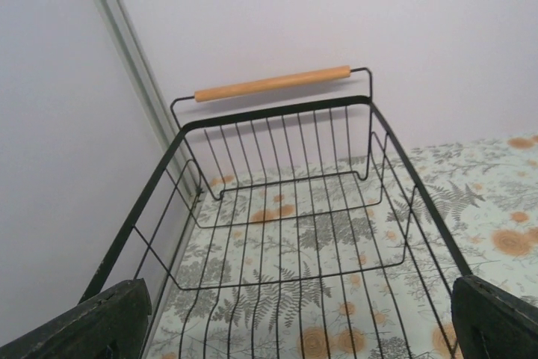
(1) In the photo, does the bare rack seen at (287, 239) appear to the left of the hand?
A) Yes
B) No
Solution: A
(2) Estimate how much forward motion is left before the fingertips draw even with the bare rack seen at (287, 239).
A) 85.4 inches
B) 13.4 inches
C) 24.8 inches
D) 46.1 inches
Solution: B
